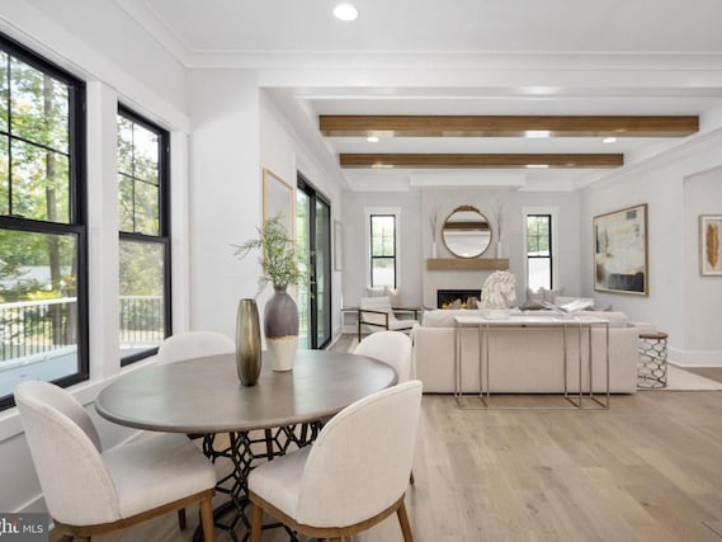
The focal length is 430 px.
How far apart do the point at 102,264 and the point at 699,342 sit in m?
6.13

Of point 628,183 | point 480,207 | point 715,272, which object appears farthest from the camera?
point 480,207

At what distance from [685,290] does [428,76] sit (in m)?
4.16

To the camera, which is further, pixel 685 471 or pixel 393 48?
pixel 393 48

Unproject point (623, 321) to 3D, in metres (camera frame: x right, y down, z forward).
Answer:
(2.44, 0.47, 3.96)

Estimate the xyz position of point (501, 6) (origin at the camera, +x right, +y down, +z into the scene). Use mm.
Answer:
(859, -1609, 2608)

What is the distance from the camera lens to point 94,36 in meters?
2.26

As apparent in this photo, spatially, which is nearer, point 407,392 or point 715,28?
point 407,392

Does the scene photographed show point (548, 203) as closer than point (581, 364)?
No

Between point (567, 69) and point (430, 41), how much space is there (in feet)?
3.61

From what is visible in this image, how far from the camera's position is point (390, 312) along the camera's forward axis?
623 cm

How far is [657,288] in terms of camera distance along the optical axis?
5.54 m

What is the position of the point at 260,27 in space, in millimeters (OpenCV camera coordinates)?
(-665, -1617, 2861)

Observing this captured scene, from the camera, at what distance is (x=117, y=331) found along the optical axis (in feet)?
7.96

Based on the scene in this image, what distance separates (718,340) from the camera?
5049 millimetres

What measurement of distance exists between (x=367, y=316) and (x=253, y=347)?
462cm

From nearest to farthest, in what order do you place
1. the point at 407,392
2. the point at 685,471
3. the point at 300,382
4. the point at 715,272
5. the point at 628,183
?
the point at 407,392 → the point at 300,382 → the point at 685,471 → the point at 715,272 → the point at 628,183

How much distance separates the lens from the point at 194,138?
3226mm

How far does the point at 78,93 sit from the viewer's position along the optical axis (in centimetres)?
227

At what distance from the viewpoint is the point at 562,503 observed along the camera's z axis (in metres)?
2.14

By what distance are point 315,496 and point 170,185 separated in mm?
2571

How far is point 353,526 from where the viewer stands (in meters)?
1.32

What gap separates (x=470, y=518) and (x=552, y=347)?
2.32 m
